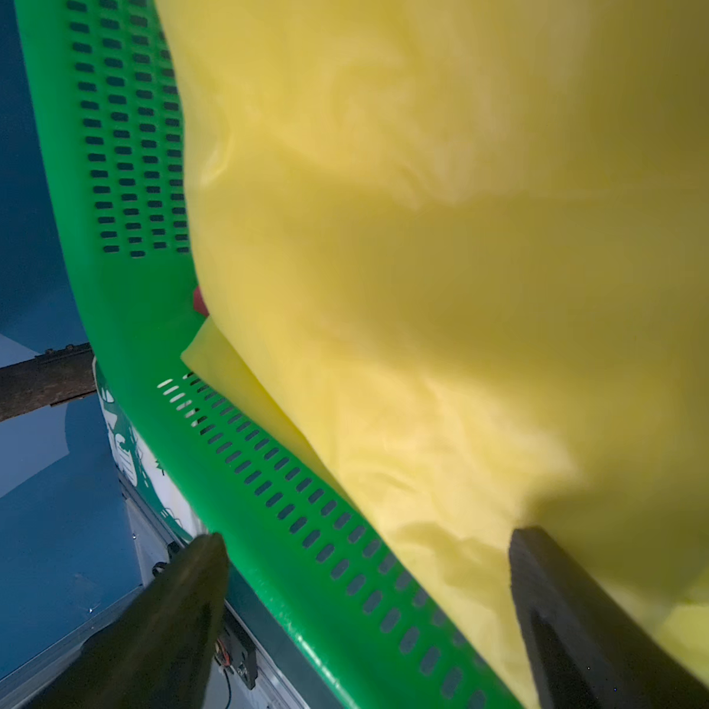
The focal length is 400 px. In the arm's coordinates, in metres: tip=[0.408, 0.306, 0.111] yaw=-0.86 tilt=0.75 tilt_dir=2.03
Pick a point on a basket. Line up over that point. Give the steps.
Basket: at (380, 641)
Where the gripper would land: (420, 511)
Offset right in the picture ≈ -0.003 m
Offset up in the picture ≈ -0.037 m
Picture right, in the arm's axes = (cos(yaw), sin(yaw)) = (cos(-0.86), sin(-0.86)) = (0.652, -0.758)
Picture up, in the arm's axes = (-sin(yaw), cos(yaw)) = (0.758, 0.652)
Move = offset right · picture right + offset up · picture up = -0.003 · (0.652, -0.758) + (-0.037) · (0.758, 0.652) = (-0.030, -0.022) m
Goal = tip + move = (0.408, 0.306) + (-0.030, -0.022) = (0.378, 0.284) m
Distance to move = √((-0.030)² + (-0.022)²) = 0.037 m
Already lined up (within 0.02 m)? 0.037 ≥ 0.02, so no
